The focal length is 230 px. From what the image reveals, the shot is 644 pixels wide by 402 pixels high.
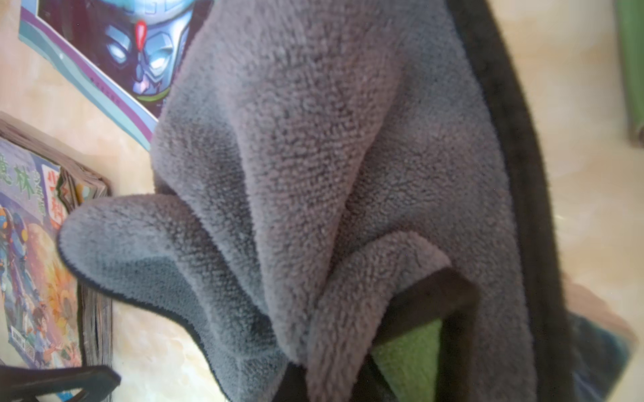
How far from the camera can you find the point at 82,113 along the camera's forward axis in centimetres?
16.4

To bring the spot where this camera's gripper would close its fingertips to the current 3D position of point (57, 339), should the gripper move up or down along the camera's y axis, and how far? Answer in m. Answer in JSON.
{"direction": "down", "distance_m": 0.087}

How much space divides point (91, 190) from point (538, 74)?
25.6cm

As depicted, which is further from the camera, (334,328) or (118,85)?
(118,85)

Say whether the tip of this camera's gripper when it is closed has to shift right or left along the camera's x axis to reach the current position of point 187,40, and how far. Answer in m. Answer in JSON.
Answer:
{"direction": "left", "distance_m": 0.067}

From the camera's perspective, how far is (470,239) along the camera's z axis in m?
0.080

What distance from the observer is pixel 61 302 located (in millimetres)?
214

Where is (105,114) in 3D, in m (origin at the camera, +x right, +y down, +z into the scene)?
(-0.149, -0.053, 0.154)

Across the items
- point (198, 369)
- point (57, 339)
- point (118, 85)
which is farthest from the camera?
point (57, 339)

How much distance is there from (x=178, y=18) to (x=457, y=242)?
0.516ft

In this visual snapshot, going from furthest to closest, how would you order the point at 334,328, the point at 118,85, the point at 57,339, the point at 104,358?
the point at 57,339 > the point at 104,358 > the point at 118,85 > the point at 334,328

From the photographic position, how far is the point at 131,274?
79mm

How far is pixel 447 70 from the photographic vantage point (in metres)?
0.072

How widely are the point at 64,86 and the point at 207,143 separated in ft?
0.615

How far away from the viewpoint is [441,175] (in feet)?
0.249

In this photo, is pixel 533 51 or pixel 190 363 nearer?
pixel 533 51

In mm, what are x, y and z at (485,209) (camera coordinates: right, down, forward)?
(57, 4, 79)

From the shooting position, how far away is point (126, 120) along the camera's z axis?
0.145 meters

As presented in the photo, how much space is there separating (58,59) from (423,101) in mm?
244

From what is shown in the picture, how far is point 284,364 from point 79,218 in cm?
8.1

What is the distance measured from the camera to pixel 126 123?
0.146 meters

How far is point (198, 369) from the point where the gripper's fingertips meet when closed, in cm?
13.5

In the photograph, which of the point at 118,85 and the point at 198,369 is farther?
the point at 198,369

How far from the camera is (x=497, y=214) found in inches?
3.13

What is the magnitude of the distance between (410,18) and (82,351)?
0.346 m

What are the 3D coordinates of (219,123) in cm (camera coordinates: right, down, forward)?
(-3.3, -2.2, 7.2)

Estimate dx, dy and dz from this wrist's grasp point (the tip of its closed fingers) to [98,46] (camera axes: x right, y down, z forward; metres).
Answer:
(-0.138, -0.137, 0.043)
